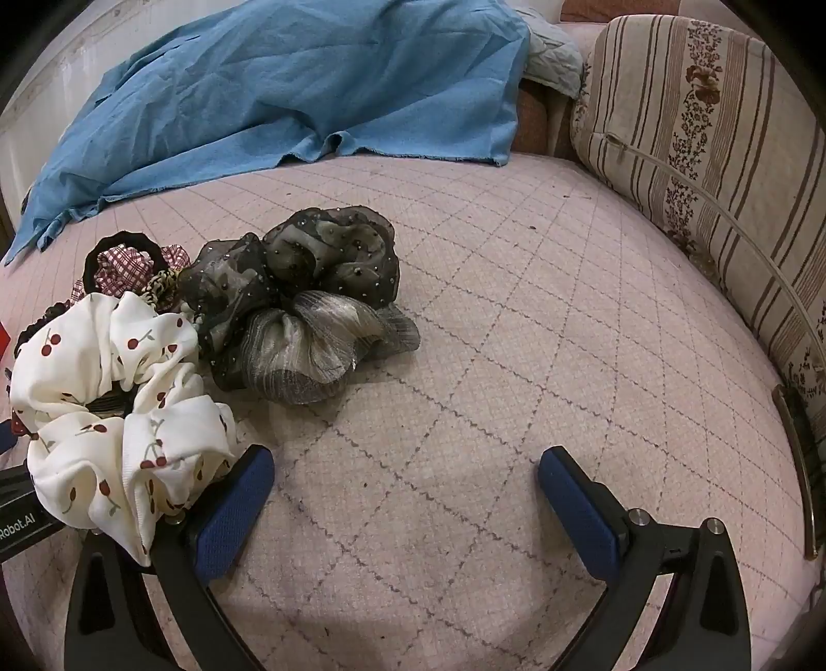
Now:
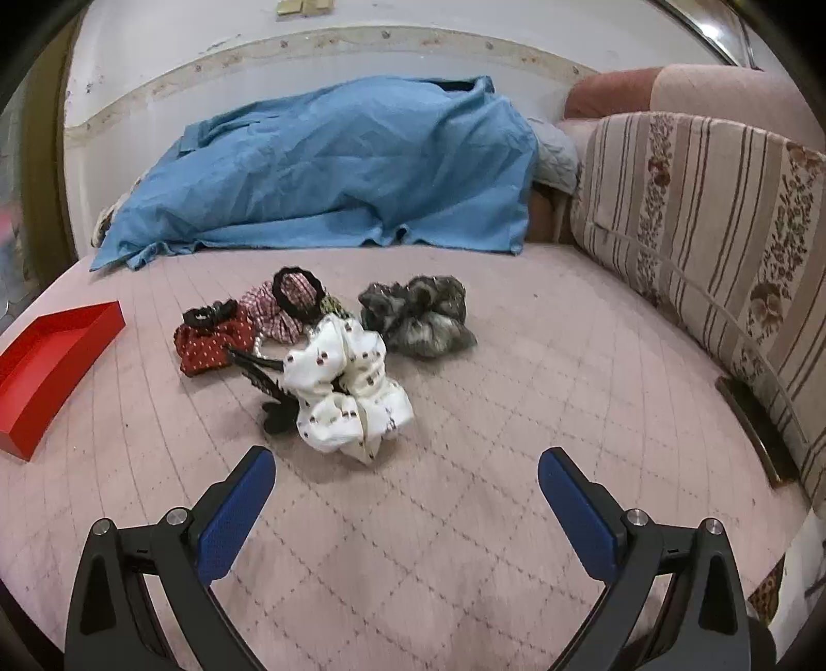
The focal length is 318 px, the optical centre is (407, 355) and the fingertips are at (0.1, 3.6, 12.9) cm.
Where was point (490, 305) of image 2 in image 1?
[459, 244]
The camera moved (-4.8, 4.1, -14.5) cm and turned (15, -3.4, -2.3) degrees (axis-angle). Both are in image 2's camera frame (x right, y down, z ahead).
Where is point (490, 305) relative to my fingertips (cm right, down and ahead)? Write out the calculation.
Same point in image 1: (459, 244)
Lens distortion: small
Corrected for the turn = (459, 244) rotated by (-15, 3.4, 2.3) degrees = (478, 333)
Shift in y = 333 − 305 = 28 px
Pixels from centre = 333 − 355 = -22 px
Depth = (focal length × move down − pixels from centre × move ahead) ÷ shift = (318 × 4.1 − (-22) × (-14.5)) ÷ 28 = (1303.8 − 319) ÷ 28 = 984.8 ÷ 28 = 35.2 cm
Right of the camera ≈ 9.5 cm
Down from the camera ≈ -5.8 cm
From the fingertips = (right, down, depth) − fingertips = (9.5, -5.8, 35.2) − (0.1, 3.6, 12.9) = (9.4, -9.4, 22.3) cm
Would closing now pinch that exact spot? no
